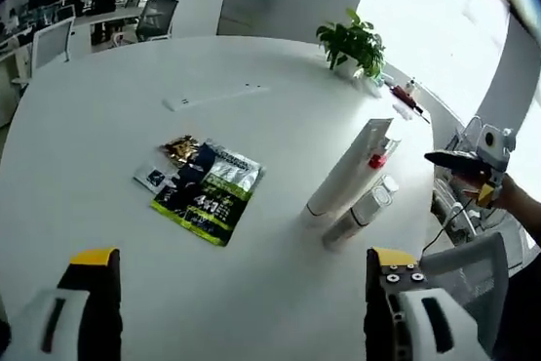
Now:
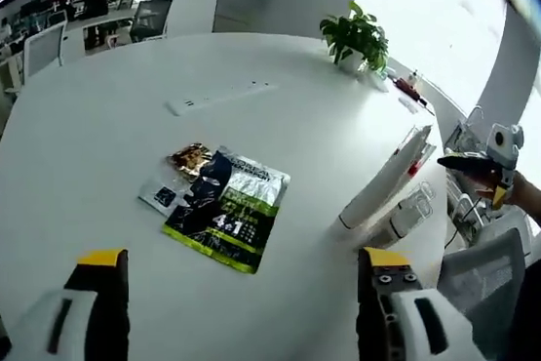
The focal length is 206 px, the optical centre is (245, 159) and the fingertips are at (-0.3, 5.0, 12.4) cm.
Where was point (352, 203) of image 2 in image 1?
[317, 191]
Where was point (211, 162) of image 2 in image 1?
[197, 152]
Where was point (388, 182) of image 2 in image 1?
[345, 172]
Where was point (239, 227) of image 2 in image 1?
[215, 207]
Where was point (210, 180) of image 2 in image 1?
[195, 166]
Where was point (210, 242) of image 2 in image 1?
[189, 217]
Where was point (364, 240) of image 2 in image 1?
[330, 227]
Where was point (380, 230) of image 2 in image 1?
[343, 218]
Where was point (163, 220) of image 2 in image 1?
[152, 196]
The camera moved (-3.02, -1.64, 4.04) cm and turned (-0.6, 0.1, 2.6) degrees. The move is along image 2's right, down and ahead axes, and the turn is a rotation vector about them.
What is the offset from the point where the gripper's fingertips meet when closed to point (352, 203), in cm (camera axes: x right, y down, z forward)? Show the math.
Same point in image 1: (317, 191)
Lens distortion: too large to triangulate
Depth by eye ≈ 21.4 cm
Right of the camera ≈ 12.5 cm
Down from the camera ≈ 5.2 cm
From the fingertips = (right, down, depth) - fingertips = (12.5, 5.2, 21.4) - (-0.3, 5.0, 12.4) = (12.8, 0.2, 9.0) cm
Between the fingers? no
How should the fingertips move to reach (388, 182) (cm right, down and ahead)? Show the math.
Same point in image 1: (345, 172)
Lens distortion: too large to triangulate
Depth by eye ≈ 16.1 cm
Right of the camera ≈ 13.6 cm
Down from the camera ≈ 2.3 cm
From the fingertips = (right, down, depth) - fingertips = (13.6, 2.3, 16.1) - (-0.3, 5.0, 12.4) = (13.9, -2.7, 3.7) cm
Between the fingers? no
